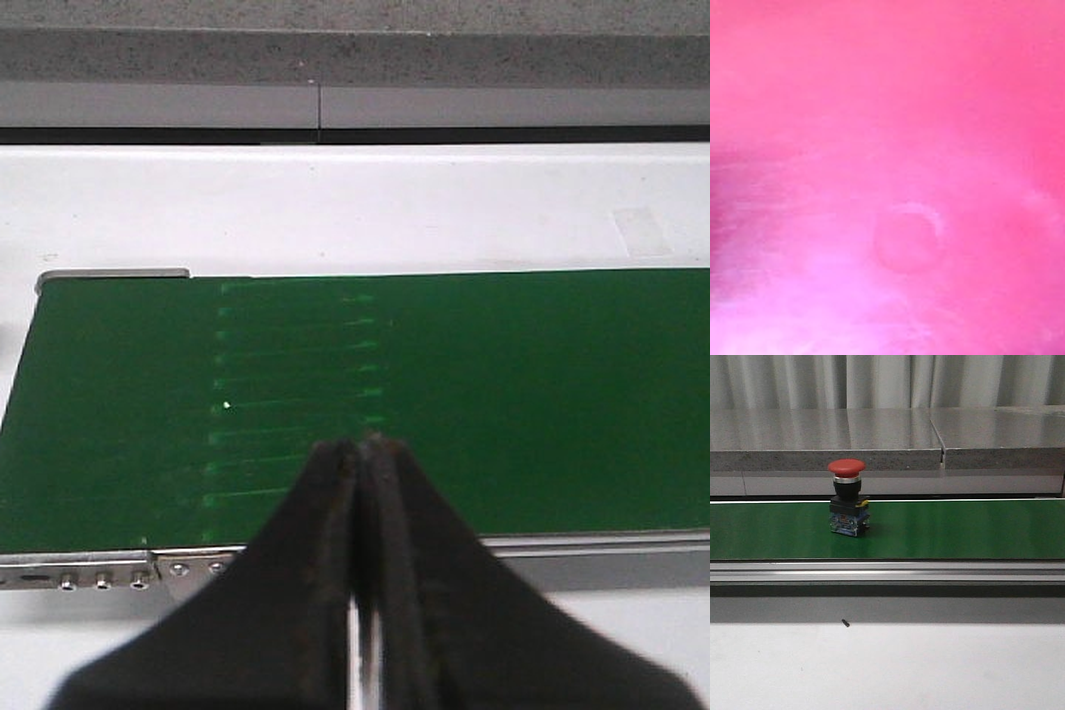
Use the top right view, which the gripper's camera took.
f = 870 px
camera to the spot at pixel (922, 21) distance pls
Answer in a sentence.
It's 198 mm away.

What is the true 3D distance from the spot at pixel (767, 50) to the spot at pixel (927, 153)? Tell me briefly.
44 mm

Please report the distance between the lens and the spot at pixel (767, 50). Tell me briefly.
Depth: 202 mm.

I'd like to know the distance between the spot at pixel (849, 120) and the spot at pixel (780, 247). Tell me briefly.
Around 32 mm.

